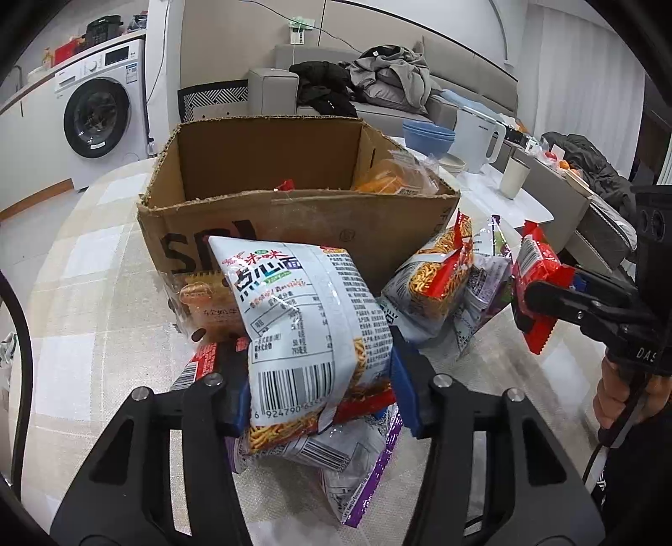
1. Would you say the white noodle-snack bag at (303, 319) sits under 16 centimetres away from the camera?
Yes
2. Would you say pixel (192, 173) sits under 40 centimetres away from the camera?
Yes
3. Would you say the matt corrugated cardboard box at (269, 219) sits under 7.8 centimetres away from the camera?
No
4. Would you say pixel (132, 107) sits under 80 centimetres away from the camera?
No
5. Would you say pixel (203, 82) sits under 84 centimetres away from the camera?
No
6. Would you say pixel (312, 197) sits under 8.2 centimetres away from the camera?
No
